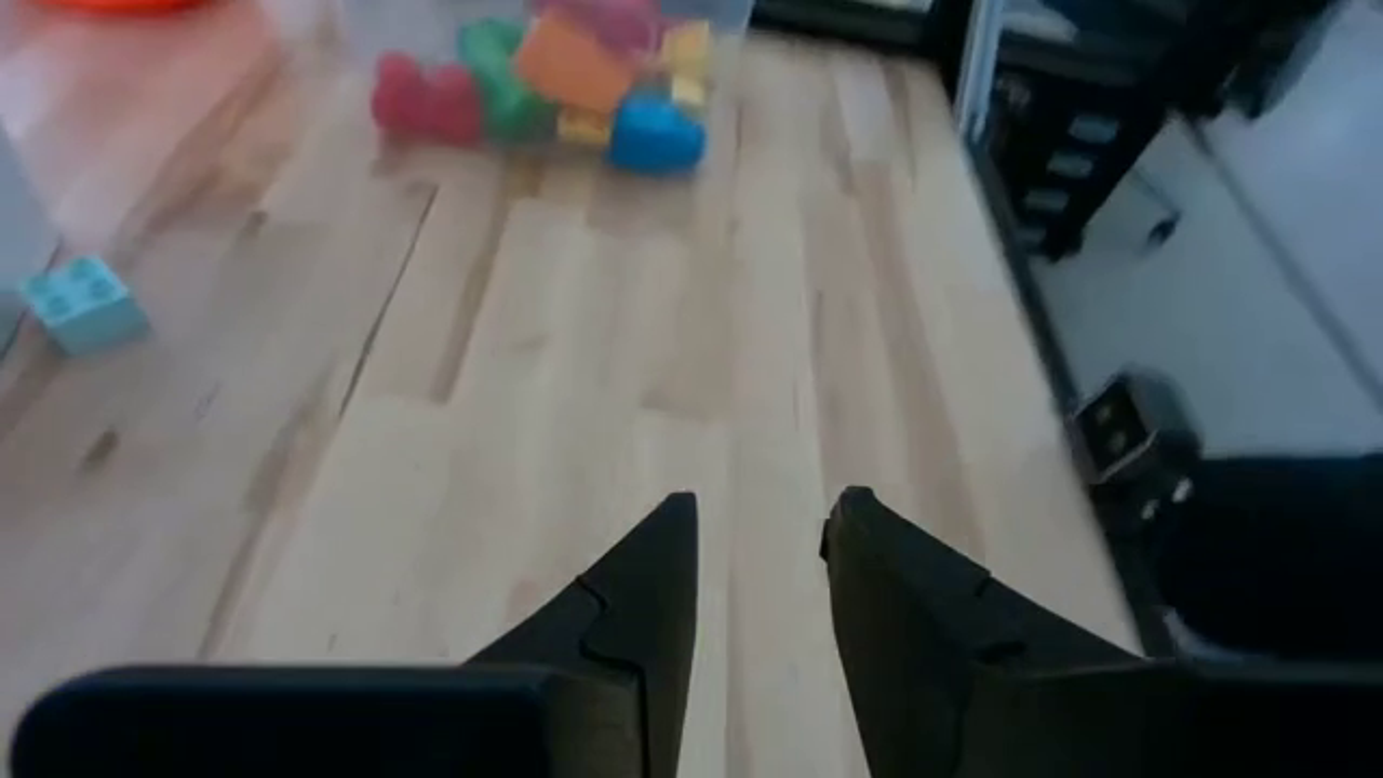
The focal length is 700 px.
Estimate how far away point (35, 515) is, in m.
0.261
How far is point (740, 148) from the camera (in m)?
0.493
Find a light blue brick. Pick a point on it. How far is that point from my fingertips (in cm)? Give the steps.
Where the fingertips would meet: at (762, 517), depth ≈ 11.0 cm
Light blue brick: at (83, 305), depth ≈ 29.9 cm
Ahead = object depth − fingertip depth = 29.9 − 11.0 = 18.9 cm
Right of the fingertips ≈ -27.5 cm
Down from the fingertips ≈ -5.8 cm
Total distance = √(ahead² + right² + down²) = √(18.9² + (-27.5)² + (-5.8)²) = 33.9 cm
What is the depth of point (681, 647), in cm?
8.2
